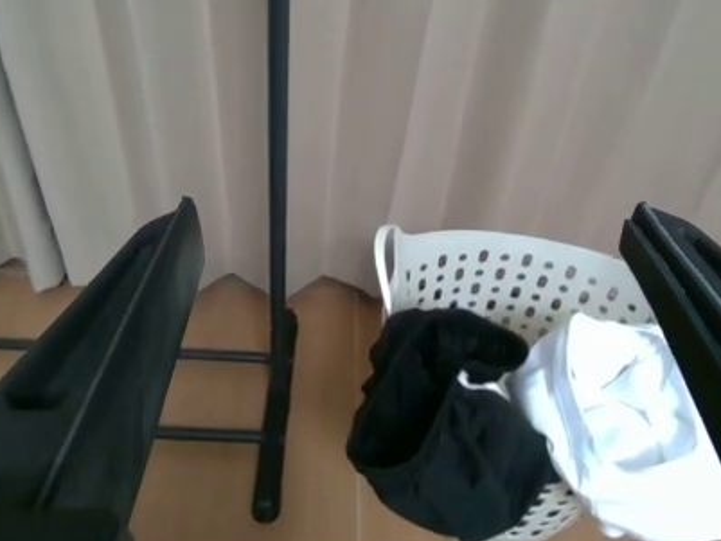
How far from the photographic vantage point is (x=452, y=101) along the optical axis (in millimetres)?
942

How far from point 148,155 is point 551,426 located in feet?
2.447

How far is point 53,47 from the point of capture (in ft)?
2.825

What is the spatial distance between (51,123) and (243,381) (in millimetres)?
529

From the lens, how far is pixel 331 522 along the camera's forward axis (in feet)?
2.885

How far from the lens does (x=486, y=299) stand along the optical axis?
38.60 inches

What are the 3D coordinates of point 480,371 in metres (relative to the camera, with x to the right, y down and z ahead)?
(0.135, 0.111, 0.652)

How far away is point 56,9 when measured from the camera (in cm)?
83.3

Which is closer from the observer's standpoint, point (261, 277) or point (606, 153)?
point (606, 153)

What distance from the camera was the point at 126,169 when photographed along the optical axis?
1.033 meters

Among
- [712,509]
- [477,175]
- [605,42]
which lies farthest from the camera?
[477,175]

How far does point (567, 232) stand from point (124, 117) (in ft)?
2.677

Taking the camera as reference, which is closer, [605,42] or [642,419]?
[642,419]

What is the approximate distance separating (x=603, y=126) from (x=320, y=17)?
0.493m

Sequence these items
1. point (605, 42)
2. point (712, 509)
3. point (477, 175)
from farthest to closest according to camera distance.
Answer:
1. point (477, 175)
2. point (605, 42)
3. point (712, 509)

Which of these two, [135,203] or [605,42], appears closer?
[605,42]

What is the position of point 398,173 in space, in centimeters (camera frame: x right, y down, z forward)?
(6.7, -16.7, 100.2)

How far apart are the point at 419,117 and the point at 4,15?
0.613 m

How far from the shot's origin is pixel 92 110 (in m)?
0.947

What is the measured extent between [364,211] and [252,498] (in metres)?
0.522

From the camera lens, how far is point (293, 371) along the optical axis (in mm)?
1080

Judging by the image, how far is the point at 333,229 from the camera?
115.2 centimetres

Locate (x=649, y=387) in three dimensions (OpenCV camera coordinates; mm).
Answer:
(322, 129, 645)
